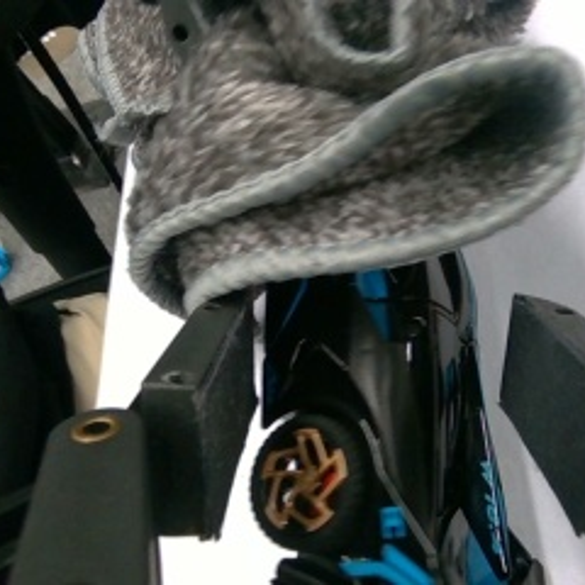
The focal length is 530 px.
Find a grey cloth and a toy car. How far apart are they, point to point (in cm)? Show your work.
Grey cloth: at (369, 130), depth ≈ 7.5 cm
Toy car: at (376, 496), depth ≈ 7.6 cm
Gap in the image plane ≈ 5.2 cm
Depth gap = 7.6 - 7.5 = 0.1 cm
Total distance = sqrt(gap in the image plane^2 + depth gap^2) = sqrt(5.2^2 + 0.1^2) = 5.2 cm
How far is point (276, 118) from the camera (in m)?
0.09
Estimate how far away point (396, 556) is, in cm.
7.5
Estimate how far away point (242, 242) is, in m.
0.09
